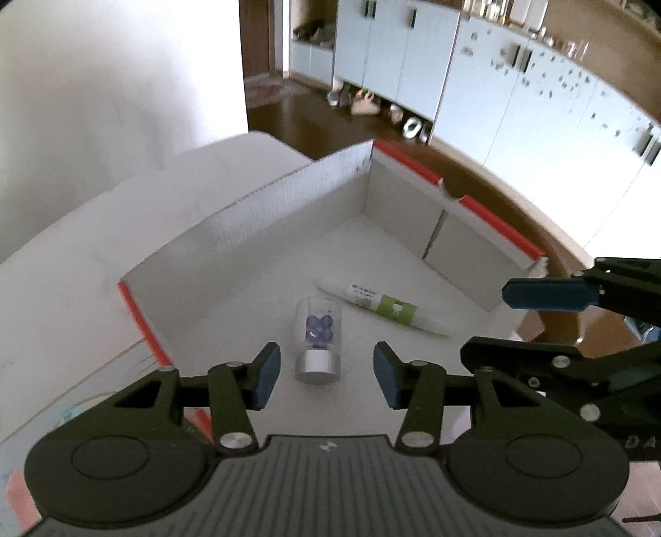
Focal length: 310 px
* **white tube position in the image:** (382, 306)
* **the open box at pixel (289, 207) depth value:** 27.9 centimeters
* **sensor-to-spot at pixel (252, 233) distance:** 26.4 centimeters
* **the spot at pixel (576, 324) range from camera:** 28.9 centimeters
